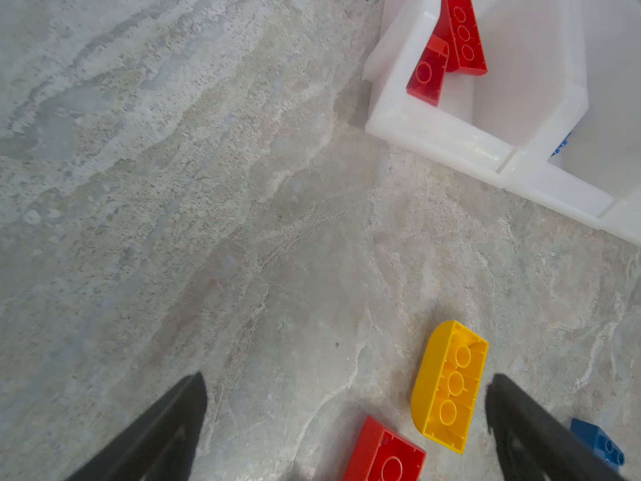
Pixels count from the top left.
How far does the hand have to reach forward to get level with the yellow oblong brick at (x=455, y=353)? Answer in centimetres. approx. 7.4 centimeters
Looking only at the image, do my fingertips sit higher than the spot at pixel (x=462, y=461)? yes
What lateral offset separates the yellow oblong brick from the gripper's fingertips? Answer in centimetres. right: 7.2 centimeters
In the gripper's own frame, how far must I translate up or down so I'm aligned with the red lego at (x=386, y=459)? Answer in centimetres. down: 9.2 centimeters
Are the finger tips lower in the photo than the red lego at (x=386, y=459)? no
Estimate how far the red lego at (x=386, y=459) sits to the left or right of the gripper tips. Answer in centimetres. right: 2.3 centimeters
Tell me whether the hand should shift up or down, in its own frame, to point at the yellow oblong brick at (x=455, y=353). down
